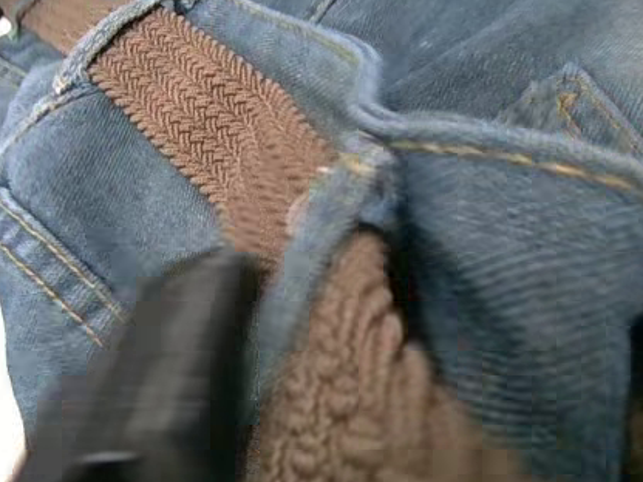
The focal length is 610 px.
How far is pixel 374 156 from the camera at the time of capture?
0.08 meters

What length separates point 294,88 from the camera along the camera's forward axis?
11.6 centimetres

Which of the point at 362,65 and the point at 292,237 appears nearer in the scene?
the point at 292,237

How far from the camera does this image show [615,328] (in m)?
0.06

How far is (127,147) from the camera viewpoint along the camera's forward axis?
0.12m

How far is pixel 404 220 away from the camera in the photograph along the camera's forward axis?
0.247ft

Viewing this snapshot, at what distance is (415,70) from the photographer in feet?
0.41

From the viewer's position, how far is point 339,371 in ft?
0.21

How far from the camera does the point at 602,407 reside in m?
0.06

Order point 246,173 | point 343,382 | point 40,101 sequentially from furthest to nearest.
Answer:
point 40,101, point 246,173, point 343,382

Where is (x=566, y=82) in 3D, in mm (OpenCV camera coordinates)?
(43, -28, 103)

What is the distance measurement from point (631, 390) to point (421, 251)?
28 millimetres

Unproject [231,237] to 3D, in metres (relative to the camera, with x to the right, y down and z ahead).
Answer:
(-0.015, -0.001, 0.103)

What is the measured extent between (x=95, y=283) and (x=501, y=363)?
0.08 metres

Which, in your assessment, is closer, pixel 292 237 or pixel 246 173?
pixel 292 237

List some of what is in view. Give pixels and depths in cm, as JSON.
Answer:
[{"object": "belt", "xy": [203, 104], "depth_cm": 12.2}]
